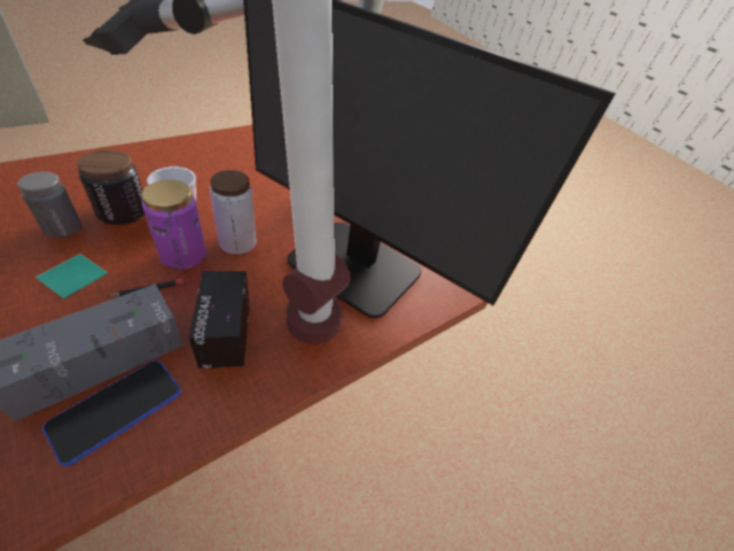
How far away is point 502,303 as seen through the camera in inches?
62.71

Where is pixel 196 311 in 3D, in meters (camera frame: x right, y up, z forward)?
(-0.233, -0.049, 0.533)

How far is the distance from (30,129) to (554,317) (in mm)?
2681

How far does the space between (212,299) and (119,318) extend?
0.117m

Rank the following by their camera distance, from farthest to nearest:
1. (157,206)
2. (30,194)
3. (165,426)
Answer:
(30,194) > (157,206) > (165,426)

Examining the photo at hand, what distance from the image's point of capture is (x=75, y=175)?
2.708 feet

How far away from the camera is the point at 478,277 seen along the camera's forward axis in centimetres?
58.3

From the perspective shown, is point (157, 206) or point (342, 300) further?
point (342, 300)

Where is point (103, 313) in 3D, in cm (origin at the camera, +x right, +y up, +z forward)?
(-35.0, -5.1, 51.9)

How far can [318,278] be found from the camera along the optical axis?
53.5 centimetres

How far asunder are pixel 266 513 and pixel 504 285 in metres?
0.833

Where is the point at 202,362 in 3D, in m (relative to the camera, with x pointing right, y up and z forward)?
(-0.231, -0.122, 0.548)

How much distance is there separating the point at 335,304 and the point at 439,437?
73.9 centimetres

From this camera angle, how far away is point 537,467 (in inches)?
44.92

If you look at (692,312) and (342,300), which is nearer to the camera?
(342,300)

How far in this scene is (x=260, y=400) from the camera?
539mm

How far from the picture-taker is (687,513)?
110.9cm

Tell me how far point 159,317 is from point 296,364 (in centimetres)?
19.9

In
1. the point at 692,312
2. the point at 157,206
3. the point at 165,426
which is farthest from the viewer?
the point at 692,312

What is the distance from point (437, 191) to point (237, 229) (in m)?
0.354

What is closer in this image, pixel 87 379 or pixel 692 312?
pixel 87 379

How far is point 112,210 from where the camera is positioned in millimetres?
708

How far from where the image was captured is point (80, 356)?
47.7 centimetres
